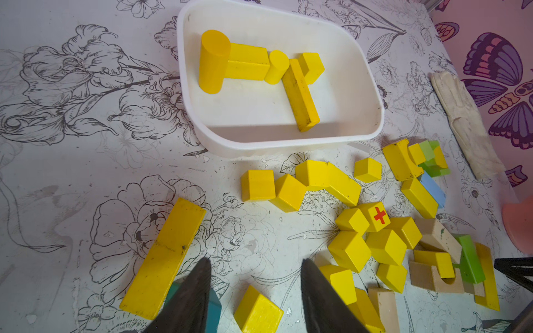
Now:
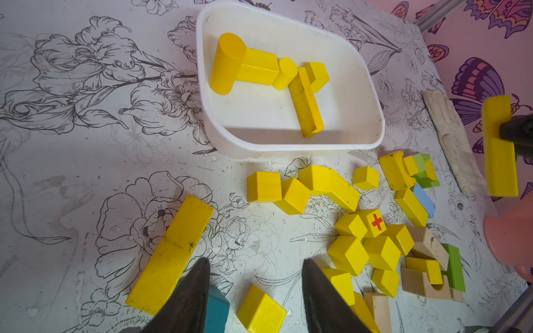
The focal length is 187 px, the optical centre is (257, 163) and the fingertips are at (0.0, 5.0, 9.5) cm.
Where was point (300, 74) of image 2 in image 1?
[292, 66]
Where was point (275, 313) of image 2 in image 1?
[271, 313]
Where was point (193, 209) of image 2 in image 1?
[184, 211]
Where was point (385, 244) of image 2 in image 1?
[389, 238]
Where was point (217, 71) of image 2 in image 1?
[204, 70]
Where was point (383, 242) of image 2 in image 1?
[387, 236]
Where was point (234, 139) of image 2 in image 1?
[221, 140]
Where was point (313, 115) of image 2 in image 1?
[308, 108]
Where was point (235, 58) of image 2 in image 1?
[219, 55]
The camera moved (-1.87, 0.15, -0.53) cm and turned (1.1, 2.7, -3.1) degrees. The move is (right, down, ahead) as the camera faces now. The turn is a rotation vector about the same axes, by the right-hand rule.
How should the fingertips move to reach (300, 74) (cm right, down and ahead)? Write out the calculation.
In image 1: (292, 66)
Lens distortion: small
With the camera's turn undone = (292, 66) rotated by (-1.1, -2.7, 3.1) degrees = (288, 73)
Parallax in x = 288 - 300 = -12 px
Pixels from centre = 288 - 257 = 31 px
Depth = (focal length * move right - pixels from centre * move ahead) / parallax = (187 * (-1.87) - 31 * (-0.53)) / (-12) = (-349.69 - (-16.43)) / (-12) = -333.26 / (-12) = 27.8 cm
Right of the camera ≈ 6.4 cm
Down from the camera ≈ -12.4 cm
From the fingertips = (right, down, depth) - fingertips = (6.4, -12.4, 27.8) - (0.0, 5.0, 9.5) = (6.4, -17.4, 18.3) cm
Between the fingers? no
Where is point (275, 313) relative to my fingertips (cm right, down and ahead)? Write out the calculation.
In image 1: (271, 313)
Lens distortion: small
With the camera's turn undone = (271, 313) rotated by (-1.1, -2.7, 3.1) degrees = (254, 319)
Parallax in x = 254 - 275 = -21 px
Pixels from centre = 254 - 257 = -3 px
Depth = (focal length * move right - pixels from centre * move ahead) / parallax = (187 * (-1.87) - (-3) * (-0.53)) / (-21) = (-349.69 - 1.59) / (-21) = -351.28 / (-21) = 16.7 cm
Right of the camera ≈ 1.7 cm
Down from the camera ≈ 12.5 cm
From the fingertips = (right, down, depth) - fingertips = (1.7, 12.5, 16.7) - (0.0, 5.0, 9.5) = (1.7, 7.5, 7.2) cm
Between the fingers? no
